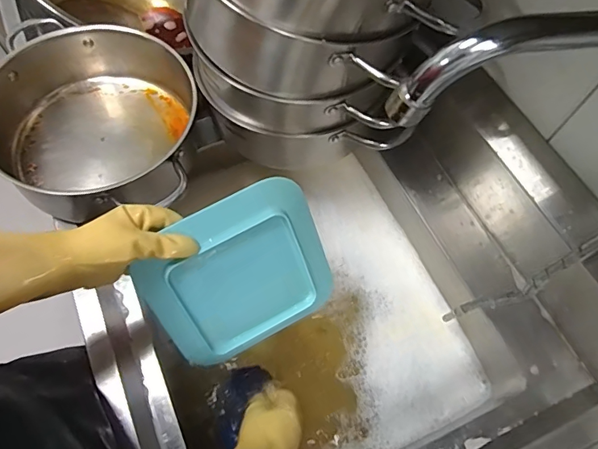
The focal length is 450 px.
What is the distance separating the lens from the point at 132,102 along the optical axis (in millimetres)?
745

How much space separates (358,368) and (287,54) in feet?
1.470

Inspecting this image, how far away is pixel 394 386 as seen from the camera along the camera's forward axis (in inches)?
26.04

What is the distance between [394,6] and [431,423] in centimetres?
54.0

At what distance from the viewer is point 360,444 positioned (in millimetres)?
617

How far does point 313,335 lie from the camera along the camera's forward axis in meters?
0.686

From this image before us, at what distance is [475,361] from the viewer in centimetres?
68.9

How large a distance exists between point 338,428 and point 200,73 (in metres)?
0.539

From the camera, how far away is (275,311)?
0.559 meters

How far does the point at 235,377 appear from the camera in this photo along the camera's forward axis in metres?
0.664

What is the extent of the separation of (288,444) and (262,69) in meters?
0.465

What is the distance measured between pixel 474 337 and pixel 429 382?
0.105 metres

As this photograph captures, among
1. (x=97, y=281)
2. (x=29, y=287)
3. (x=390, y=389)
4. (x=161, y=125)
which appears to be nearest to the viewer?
(x=29, y=287)

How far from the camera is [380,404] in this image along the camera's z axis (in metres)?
0.650

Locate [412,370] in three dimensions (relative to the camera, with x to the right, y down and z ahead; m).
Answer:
(0.167, 0.215, 0.672)

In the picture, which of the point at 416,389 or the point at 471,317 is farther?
the point at 416,389

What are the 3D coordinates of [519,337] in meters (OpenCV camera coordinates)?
(0.285, 0.146, 0.599)

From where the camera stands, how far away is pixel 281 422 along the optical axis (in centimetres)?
54.5

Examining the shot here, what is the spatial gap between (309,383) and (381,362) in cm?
11.3

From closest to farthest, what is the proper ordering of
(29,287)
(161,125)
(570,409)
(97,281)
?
(29,287) < (97,281) < (570,409) < (161,125)

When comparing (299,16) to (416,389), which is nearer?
(299,16)

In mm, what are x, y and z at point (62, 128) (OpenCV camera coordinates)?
(-385, -157, 707)
